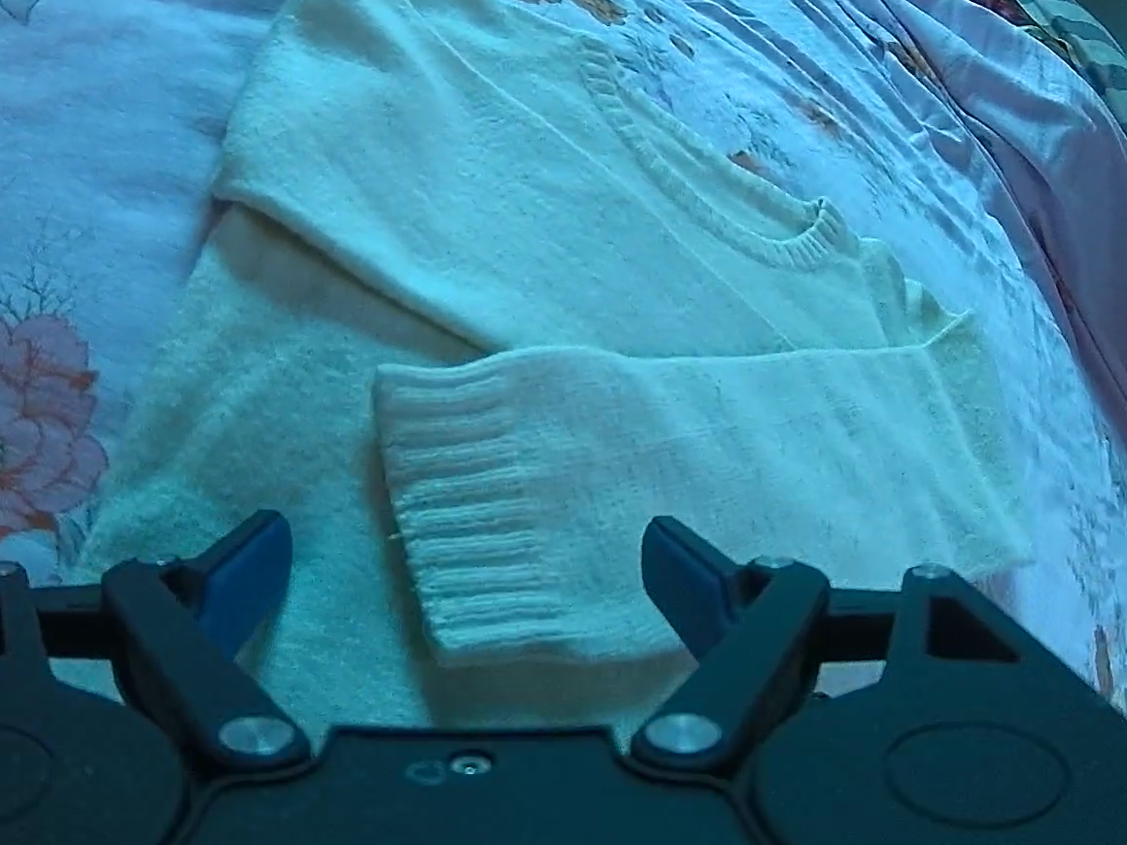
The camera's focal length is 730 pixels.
how long is the ribbed hem at [450, 454]
Measure in cm. Answer: Lengthwise, the ribbed hem at [450, 454] comes in at around 7.3 cm.
